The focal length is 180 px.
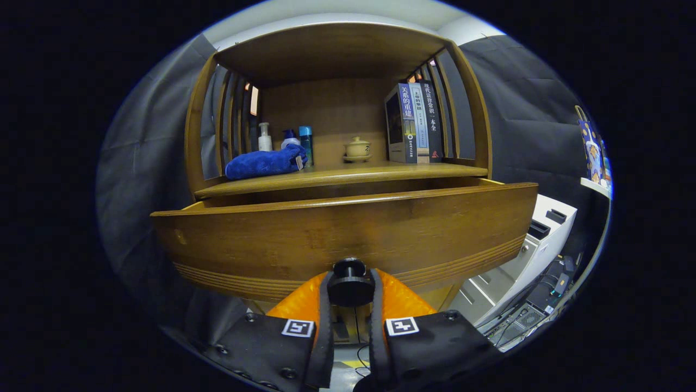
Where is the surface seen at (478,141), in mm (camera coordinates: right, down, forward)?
(268, -151, 287)

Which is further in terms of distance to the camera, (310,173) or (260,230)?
(310,173)

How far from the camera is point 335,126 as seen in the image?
62.9 cm

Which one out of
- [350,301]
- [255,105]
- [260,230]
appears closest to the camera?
[350,301]

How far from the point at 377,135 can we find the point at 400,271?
0.624 meters

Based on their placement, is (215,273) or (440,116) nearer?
(215,273)

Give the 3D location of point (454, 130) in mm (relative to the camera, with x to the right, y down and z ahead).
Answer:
(266, -218, 375)

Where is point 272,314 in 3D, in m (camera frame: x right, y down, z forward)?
(-0.047, 0.074, 0.076)

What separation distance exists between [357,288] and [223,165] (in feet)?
1.520

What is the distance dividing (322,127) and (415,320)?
70.5 centimetres

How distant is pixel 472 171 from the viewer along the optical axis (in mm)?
287

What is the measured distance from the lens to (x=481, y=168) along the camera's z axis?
294 millimetres

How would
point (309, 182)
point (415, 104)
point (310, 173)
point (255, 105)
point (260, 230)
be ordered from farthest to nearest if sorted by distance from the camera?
point (255, 105) → point (415, 104) → point (310, 173) → point (309, 182) → point (260, 230)

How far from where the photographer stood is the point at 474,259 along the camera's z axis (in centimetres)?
16.7

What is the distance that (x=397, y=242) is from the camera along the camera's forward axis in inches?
5.92

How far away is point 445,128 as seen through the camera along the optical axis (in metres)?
0.416

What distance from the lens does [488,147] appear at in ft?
0.875

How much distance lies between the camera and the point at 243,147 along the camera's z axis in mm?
468

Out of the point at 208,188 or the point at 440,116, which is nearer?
the point at 208,188

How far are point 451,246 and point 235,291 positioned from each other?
252mm

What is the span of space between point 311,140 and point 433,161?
16.35 inches

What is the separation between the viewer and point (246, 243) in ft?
0.463

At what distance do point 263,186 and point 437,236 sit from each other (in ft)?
0.841
